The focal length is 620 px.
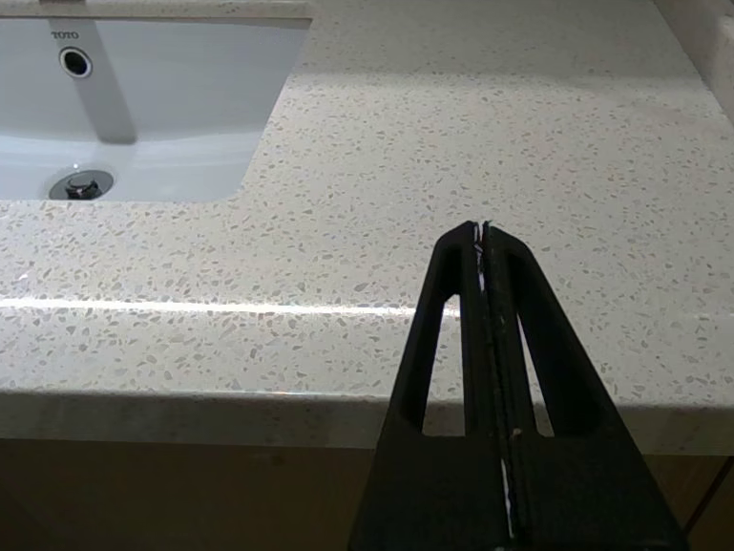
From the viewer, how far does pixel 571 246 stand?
24.4 cm

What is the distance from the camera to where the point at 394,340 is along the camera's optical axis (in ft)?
0.711

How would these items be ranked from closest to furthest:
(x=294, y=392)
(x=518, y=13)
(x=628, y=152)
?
(x=294, y=392) → (x=628, y=152) → (x=518, y=13)

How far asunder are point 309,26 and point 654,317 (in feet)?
1.064

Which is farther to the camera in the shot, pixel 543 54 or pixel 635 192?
pixel 543 54

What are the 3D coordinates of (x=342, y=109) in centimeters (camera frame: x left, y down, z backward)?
(1.3, -9.2, -34.3)

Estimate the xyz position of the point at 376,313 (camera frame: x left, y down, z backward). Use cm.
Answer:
(-0.4, 1.4, -22.4)

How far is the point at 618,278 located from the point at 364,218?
10.9 centimetres

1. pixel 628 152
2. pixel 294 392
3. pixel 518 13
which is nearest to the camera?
pixel 294 392

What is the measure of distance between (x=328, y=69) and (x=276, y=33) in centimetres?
10.0

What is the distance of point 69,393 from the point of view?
21.3 centimetres

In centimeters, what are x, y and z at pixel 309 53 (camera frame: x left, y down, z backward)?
(3.6, -14.2, -39.8)

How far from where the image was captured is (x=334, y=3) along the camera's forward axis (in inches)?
18.05

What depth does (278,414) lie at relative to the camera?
208 millimetres

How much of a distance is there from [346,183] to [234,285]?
0.078 metres

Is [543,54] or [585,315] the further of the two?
[543,54]

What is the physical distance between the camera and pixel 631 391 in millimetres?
191

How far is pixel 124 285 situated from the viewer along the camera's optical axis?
246 mm

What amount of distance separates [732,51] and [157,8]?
0.394 metres

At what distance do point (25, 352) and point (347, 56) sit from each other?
25.8 cm

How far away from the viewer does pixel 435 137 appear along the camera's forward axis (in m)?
0.315

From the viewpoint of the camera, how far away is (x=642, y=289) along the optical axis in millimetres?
223
